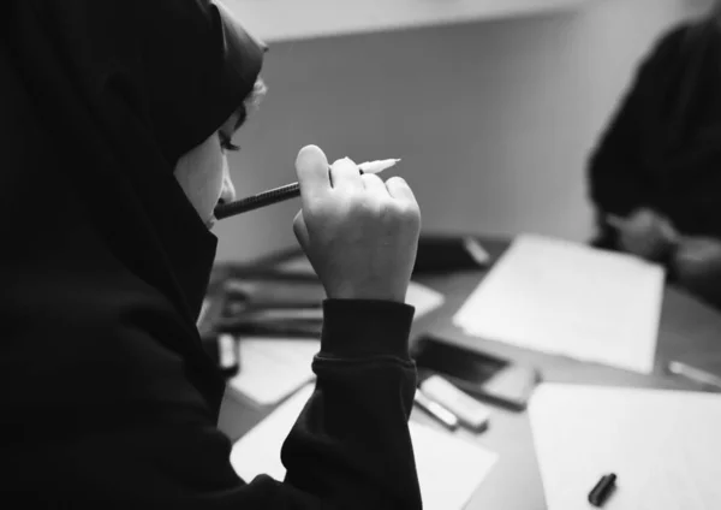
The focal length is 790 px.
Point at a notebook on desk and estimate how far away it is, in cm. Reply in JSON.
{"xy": [568, 302], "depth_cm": 96.7}
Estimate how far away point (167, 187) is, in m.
0.583
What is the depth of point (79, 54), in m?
0.549
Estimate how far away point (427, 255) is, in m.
1.083
